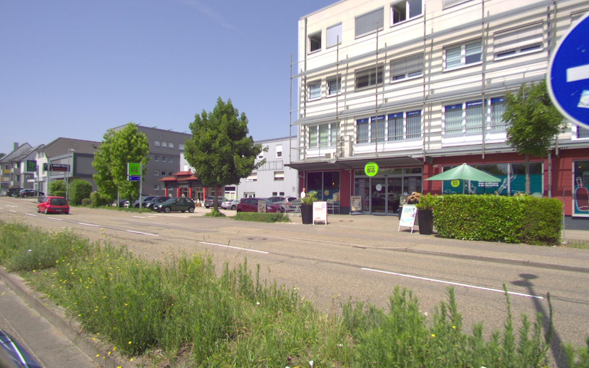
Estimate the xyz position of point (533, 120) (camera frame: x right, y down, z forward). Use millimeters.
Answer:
(7665, -1997, 11017)

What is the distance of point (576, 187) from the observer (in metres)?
15.0

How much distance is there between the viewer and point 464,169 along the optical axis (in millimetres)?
15496

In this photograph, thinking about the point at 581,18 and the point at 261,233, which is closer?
the point at 581,18

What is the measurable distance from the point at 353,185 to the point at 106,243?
15.1 metres

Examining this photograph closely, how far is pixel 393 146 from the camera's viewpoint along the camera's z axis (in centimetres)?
2029

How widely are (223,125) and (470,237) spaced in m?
14.9

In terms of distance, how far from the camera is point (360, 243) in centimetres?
1173

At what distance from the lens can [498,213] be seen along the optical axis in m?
11.3

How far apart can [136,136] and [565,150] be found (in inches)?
1195

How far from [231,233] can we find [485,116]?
44.3 ft

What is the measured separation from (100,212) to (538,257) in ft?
108

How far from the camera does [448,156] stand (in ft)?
59.2

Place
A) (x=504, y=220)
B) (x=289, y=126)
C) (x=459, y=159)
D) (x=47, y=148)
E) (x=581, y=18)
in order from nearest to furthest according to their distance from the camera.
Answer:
(x=581, y=18) < (x=504, y=220) < (x=459, y=159) < (x=289, y=126) < (x=47, y=148)

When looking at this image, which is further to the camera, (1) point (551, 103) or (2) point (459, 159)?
(2) point (459, 159)

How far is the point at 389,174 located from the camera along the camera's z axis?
813 inches

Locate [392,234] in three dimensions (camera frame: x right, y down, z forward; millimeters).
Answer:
(3892, 1970, 13485)

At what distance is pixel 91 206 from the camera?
3426 centimetres

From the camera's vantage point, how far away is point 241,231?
15.3m

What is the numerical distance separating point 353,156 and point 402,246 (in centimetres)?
1162

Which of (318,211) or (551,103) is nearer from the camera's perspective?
(551,103)

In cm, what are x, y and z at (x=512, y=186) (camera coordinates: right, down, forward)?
(1047, 11, 1649)

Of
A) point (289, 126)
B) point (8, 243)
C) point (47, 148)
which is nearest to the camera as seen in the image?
point (8, 243)
